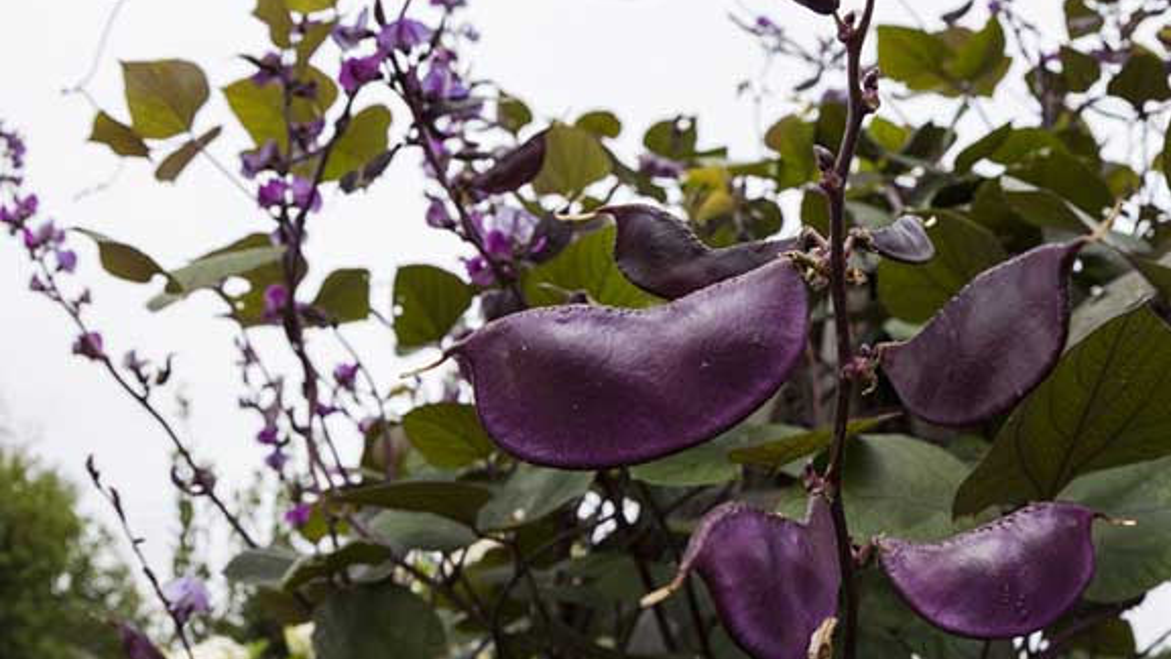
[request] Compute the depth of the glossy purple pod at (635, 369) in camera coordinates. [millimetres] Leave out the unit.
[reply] 563
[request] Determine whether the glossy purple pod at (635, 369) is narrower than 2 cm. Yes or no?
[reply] No
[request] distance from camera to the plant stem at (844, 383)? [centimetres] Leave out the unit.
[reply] 58.6
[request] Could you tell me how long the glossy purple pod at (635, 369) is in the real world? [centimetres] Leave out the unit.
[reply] 8.6
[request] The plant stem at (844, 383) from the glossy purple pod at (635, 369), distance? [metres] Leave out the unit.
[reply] 0.059
